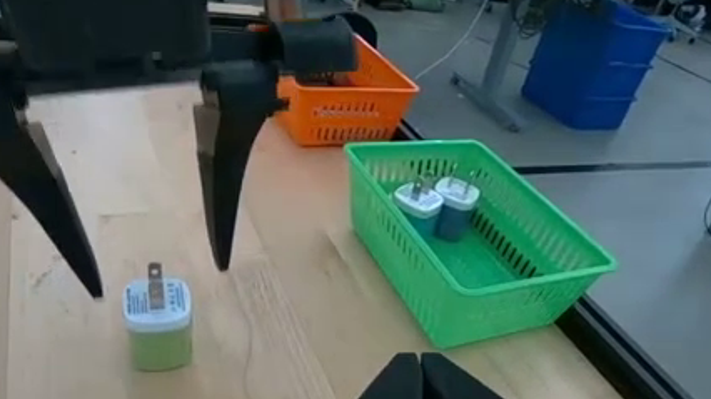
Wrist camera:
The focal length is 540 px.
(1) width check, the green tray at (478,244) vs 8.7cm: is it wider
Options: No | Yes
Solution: Yes
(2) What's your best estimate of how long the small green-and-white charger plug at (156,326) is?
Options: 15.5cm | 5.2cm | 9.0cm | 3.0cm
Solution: 5.2cm
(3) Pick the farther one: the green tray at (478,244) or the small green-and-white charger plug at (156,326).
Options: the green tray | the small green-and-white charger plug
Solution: the green tray
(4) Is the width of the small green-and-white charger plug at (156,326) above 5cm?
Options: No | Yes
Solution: No
